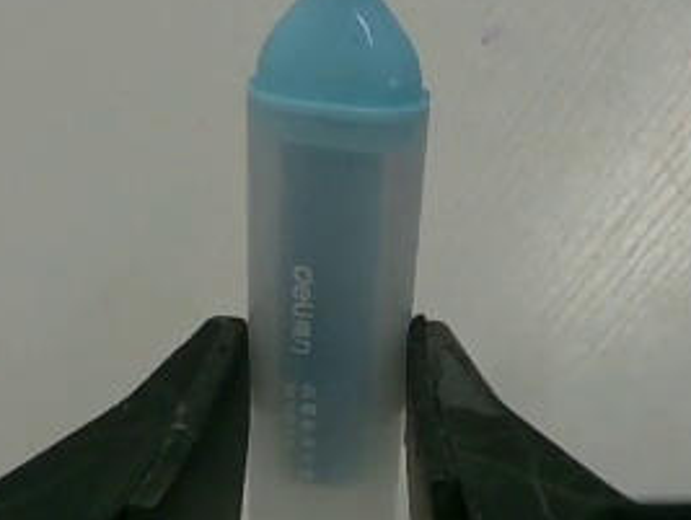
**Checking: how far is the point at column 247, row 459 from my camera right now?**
15.4 centimeters.

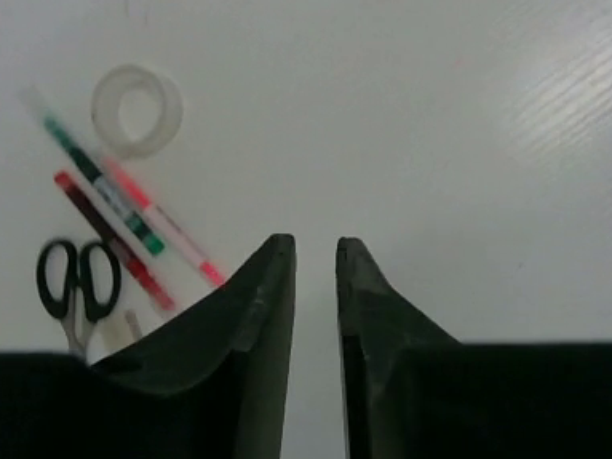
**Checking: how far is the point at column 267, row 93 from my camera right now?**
35.7 centimeters.

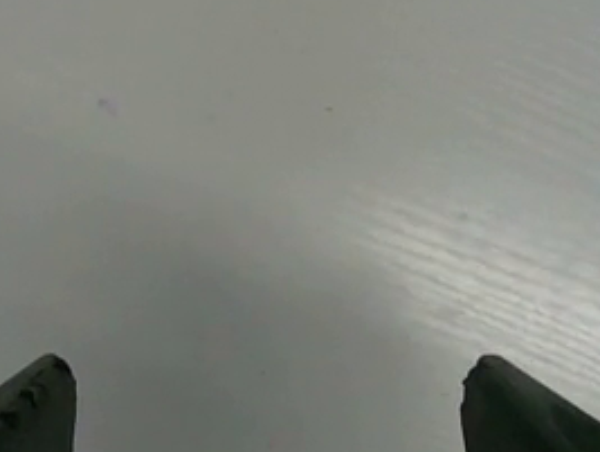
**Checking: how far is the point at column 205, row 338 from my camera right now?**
30.0 centimeters.

